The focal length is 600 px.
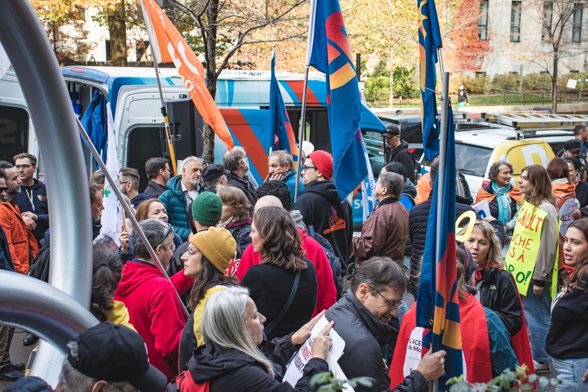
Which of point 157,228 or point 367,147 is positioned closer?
point 157,228

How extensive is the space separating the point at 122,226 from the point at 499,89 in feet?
114

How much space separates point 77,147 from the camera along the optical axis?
1866mm

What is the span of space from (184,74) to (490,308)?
4.91 m

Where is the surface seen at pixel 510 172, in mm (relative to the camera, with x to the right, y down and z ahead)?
(2500, -276, 6953)

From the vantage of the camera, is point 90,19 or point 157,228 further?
point 90,19

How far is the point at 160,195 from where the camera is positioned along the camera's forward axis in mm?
6340

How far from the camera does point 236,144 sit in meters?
10.2

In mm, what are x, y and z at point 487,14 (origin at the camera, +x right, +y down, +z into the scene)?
(11432, -10717, 35562)

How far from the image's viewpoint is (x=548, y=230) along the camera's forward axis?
5547 mm

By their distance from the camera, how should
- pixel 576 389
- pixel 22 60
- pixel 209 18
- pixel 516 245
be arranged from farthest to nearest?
pixel 209 18 → pixel 516 245 → pixel 576 389 → pixel 22 60

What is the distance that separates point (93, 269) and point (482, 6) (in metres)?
37.8

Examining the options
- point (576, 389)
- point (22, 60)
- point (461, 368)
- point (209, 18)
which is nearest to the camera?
point (22, 60)

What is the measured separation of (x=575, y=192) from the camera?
309 inches

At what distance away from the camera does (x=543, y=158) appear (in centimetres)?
1034

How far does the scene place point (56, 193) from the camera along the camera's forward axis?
1879 mm

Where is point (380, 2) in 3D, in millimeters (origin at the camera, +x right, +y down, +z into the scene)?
(3520, -7852, 24344)

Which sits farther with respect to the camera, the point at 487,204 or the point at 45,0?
the point at 45,0

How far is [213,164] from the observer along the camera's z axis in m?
6.36

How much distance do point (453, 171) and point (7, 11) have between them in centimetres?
233

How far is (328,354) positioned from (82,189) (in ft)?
4.49

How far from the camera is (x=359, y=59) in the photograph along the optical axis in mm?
15039

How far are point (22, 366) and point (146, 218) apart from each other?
195 cm
